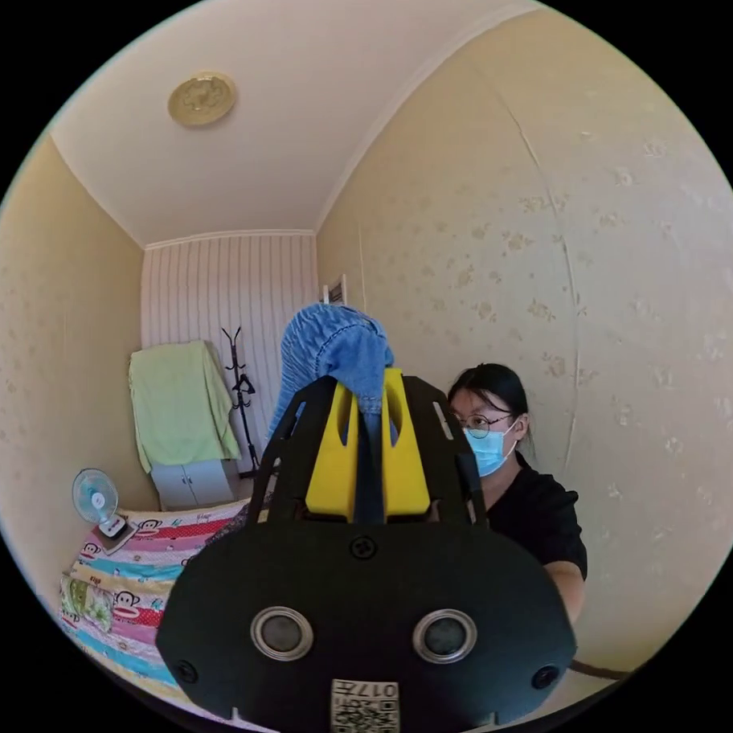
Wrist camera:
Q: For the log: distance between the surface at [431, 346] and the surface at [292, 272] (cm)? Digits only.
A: 195.4
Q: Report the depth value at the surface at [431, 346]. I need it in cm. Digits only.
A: 103.9
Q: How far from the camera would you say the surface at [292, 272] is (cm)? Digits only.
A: 232.5
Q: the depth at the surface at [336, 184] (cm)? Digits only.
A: 163.6
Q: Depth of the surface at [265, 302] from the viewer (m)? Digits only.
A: 2.206
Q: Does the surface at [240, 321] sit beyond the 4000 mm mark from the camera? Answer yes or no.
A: No
